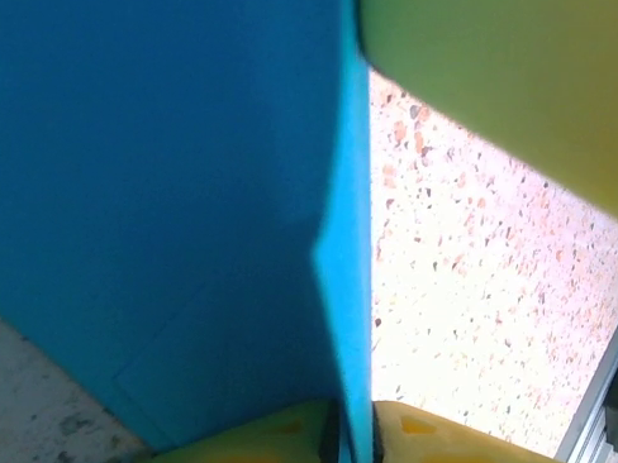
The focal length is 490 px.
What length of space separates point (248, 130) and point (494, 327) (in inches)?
4.39

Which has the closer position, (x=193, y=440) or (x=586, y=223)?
(x=193, y=440)

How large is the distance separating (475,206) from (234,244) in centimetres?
7.6

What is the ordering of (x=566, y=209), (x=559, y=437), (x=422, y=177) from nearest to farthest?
(x=422, y=177)
(x=566, y=209)
(x=559, y=437)

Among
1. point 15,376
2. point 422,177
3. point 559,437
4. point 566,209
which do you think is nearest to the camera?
point 15,376

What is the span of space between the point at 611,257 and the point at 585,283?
0.03 meters

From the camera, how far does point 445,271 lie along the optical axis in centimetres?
12.0

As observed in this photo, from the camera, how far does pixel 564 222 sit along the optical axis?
0.17m

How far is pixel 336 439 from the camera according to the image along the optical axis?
0.258ft

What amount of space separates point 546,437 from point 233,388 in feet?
0.62

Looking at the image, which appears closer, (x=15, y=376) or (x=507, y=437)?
(x=15, y=376)

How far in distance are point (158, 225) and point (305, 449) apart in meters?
0.04

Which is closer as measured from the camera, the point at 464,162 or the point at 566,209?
the point at 464,162

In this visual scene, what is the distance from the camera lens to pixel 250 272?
0.07m

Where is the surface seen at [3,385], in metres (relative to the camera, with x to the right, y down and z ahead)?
(-0.035, 0.018, 0.058)

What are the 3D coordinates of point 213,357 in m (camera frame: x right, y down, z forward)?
(-0.014, 0.019, 0.074)

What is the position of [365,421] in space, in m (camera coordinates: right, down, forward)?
(0.010, 0.033, 0.085)

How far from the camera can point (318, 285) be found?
79mm

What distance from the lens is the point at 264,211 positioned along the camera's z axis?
0.232 ft

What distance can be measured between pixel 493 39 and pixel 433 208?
0.08 m

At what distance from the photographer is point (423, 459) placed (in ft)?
0.21

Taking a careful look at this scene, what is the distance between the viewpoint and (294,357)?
8.1 centimetres

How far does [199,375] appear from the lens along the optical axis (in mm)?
73
